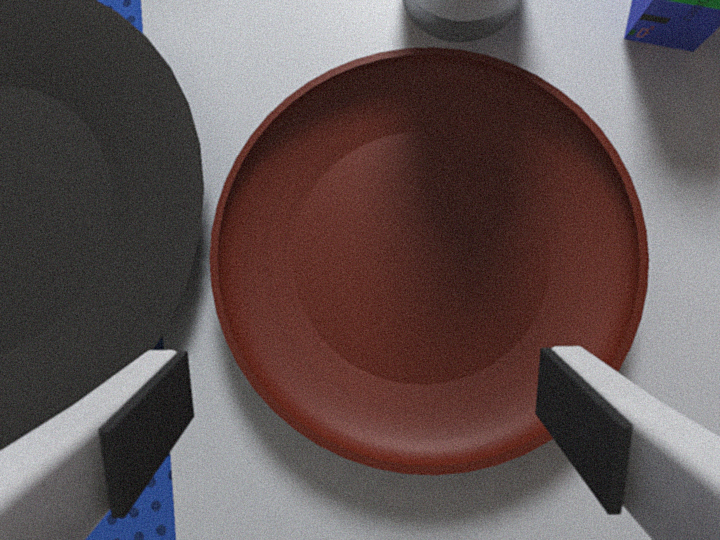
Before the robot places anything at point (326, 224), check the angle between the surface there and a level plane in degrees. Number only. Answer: 0
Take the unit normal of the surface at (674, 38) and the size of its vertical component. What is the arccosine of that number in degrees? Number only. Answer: 90
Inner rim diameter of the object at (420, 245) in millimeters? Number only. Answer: 176
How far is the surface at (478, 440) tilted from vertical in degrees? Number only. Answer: 56
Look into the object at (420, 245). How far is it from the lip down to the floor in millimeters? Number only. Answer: 17
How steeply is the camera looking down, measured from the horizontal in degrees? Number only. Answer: 80
